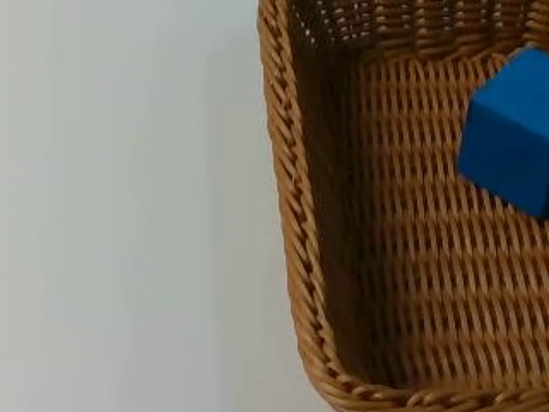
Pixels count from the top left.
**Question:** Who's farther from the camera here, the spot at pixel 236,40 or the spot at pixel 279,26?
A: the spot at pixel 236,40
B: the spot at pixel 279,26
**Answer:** A

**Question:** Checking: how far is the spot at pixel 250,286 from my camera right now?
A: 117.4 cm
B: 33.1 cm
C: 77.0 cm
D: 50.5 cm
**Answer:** D

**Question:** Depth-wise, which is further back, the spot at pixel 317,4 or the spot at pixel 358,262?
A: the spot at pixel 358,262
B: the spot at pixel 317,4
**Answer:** B

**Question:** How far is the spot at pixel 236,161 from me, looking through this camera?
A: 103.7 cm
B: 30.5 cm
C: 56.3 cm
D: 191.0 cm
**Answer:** C

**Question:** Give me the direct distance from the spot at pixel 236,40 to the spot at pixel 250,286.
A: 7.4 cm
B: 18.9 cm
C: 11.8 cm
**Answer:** B

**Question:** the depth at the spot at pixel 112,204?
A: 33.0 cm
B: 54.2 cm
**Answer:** B

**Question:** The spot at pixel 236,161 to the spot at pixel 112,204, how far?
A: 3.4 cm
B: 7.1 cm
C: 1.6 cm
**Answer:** B

